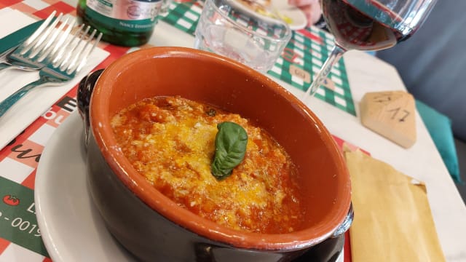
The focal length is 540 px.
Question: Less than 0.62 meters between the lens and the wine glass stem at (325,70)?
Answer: yes

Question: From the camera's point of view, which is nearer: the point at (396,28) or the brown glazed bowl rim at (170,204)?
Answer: the brown glazed bowl rim at (170,204)

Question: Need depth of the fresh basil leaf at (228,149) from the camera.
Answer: 0.326 meters

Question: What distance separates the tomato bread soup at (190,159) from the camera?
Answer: 0.325 meters

